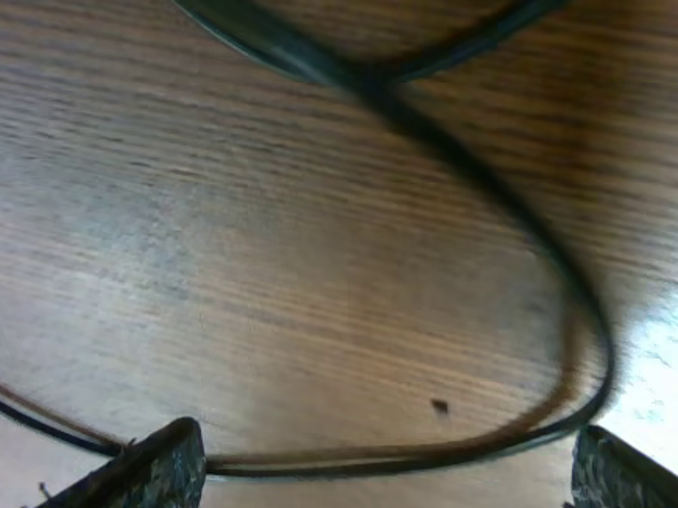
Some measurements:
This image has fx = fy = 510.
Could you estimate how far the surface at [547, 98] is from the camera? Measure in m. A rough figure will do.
0.07
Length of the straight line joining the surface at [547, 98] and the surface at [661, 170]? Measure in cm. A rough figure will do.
2
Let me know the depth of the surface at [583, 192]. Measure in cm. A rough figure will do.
8
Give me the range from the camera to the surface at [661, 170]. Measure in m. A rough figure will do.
0.07
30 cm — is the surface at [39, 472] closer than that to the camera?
Yes
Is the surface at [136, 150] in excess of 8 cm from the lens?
Yes
